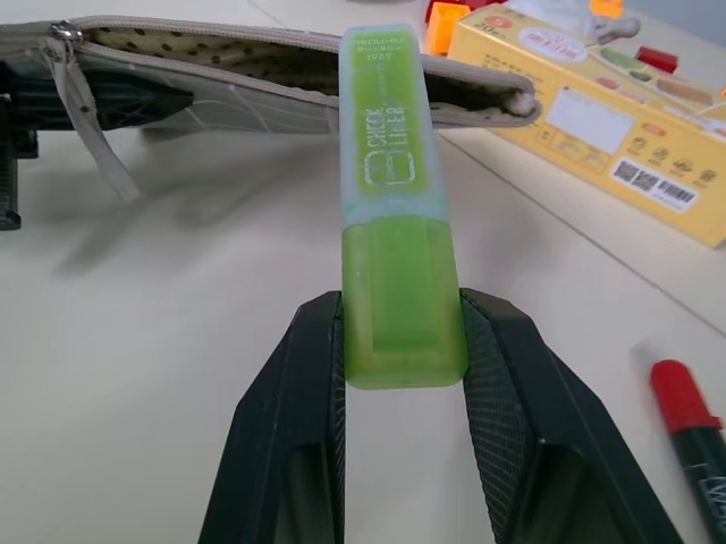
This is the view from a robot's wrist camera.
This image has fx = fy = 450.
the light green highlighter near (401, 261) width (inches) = 0.9
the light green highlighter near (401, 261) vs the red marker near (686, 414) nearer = light green highlighter
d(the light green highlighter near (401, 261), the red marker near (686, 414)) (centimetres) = 16.9
